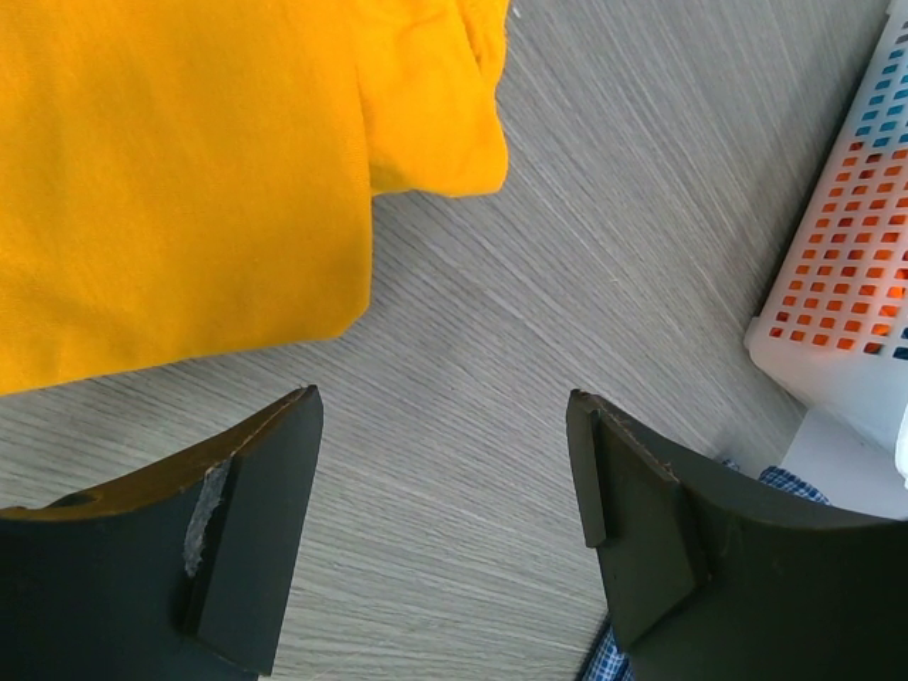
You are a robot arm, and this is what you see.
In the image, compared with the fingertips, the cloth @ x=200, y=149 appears higher.
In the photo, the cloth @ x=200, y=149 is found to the left of the gripper.
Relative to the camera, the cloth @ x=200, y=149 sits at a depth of 14.2 cm.
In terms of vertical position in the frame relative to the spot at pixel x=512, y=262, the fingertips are further down.
